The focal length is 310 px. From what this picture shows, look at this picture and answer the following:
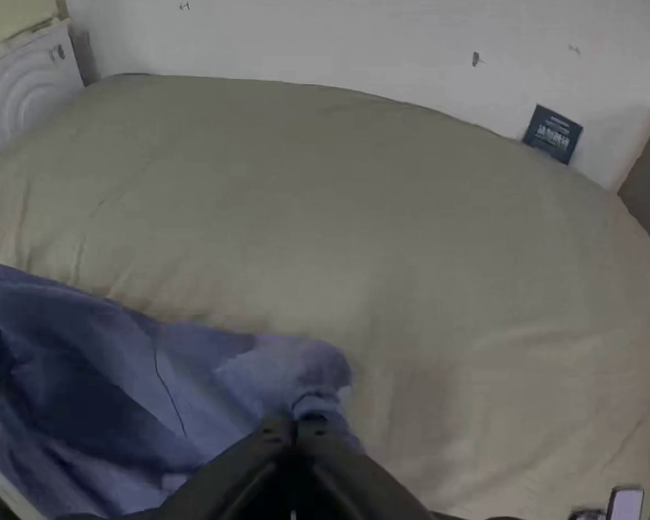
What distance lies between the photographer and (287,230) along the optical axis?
426mm

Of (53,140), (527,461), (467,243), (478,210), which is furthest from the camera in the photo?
(53,140)

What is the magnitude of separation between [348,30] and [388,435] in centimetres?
99.0

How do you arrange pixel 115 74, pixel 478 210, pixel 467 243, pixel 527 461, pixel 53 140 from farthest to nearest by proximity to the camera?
1. pixel 115 74
2. pixel 53 140
3. pixel 478 210
4. pixel 467 243
5. pixel 527 461

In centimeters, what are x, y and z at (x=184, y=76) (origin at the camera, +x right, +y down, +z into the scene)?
(-49.3, -68.4, 93.4)

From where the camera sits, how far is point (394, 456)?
0.25 metres

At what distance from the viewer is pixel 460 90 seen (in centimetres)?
79.6

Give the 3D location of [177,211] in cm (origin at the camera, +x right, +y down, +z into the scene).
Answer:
(-22.5, -7.8, 43.8)

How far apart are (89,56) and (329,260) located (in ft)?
5.39

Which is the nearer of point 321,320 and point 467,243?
point 321,320

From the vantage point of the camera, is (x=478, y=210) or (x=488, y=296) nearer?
(x=488, y=296)

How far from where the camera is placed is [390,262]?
0.40 meters

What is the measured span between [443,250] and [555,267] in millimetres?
214

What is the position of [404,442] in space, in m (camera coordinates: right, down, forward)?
(0.081, 0.174, 0.261)

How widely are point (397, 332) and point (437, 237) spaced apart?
0.587 ft

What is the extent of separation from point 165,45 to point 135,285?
112.2 cm

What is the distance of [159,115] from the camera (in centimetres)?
68.3

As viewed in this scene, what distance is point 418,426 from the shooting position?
27.1cm

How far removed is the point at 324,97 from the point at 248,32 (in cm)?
39.9

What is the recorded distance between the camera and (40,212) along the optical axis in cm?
42.4

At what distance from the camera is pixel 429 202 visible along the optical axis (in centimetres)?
49.8

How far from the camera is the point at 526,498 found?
217mm

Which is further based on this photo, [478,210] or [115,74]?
[115,74]
